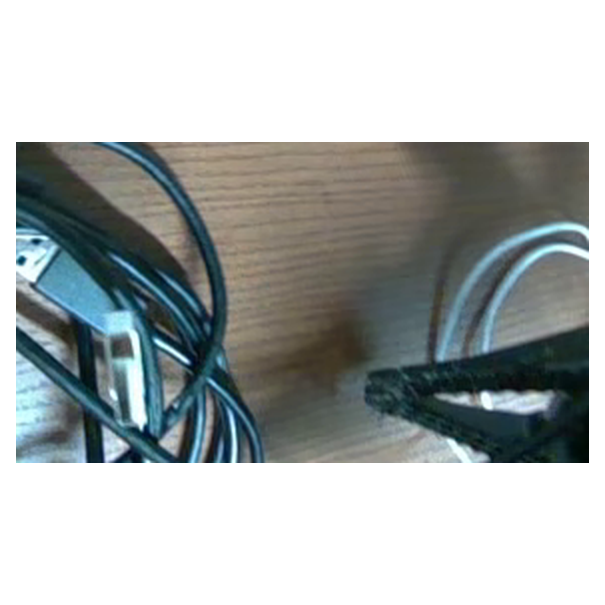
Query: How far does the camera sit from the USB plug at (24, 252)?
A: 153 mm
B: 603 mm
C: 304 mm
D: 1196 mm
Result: A
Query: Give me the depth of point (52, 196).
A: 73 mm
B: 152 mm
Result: B
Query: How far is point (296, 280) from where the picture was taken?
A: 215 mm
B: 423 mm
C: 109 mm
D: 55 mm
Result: A
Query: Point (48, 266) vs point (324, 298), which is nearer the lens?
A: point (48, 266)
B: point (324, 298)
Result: A
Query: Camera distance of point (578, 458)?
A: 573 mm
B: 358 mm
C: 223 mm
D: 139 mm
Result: C
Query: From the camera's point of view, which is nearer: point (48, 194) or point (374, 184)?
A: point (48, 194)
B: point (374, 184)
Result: A
